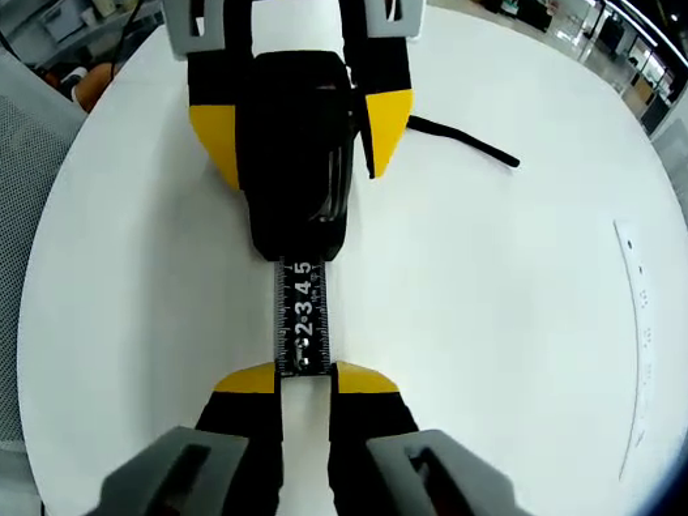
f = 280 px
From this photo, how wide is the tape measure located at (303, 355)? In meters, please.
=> 0.023 m.
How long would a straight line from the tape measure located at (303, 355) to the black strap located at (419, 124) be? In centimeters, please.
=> 17.3 cm.
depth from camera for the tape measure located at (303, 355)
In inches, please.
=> 4.5 in.
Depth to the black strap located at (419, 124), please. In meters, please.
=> 0.181 m.
